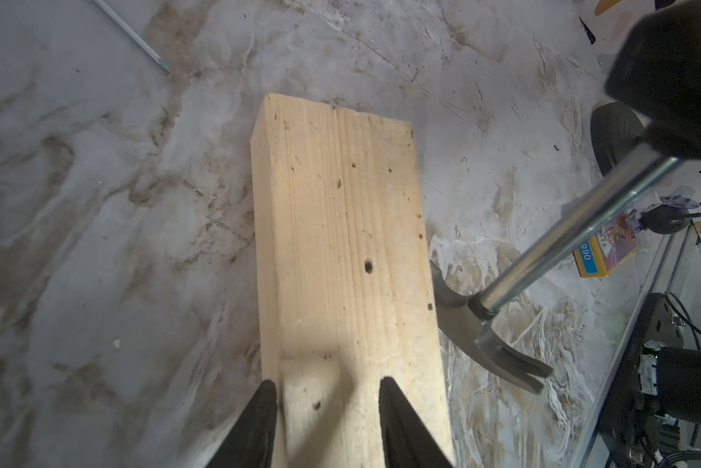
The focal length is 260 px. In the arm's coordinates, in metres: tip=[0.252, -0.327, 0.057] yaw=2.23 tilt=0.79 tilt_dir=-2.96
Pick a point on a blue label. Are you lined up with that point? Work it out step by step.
Blue label: at (590, 257)
Going straight down, the gripper lands at: (327, 391)
Error right in the picture ≈ 0.289 m
Error up in the picture ≈ 0.068 m
Picture right, in the arm's axes = (cos(yaw), sin(yaw)) = (cos(2.23), sin(2.23)) = (-0.612, 0.790)
Picture up, in the arm's axes = (-sin(yaw), cos(yaw)) = (-0.790, -0.612)
Move = error right × picture right + error up × picture up = 0.289 × (-0.612, 0.790) + 0.068 × (-0.790, -0.612) = (-0.231, 0.187) m
Goal = tip + move = (0.252, -0.327) + (-0.231, 0.187) = (0.021, -0.140) m
Distance to move = √((-0.231)² + 0.187²) = 0.297 m
Lined up (within 0.02 m)? 0.297 ≥ 0.02, so no
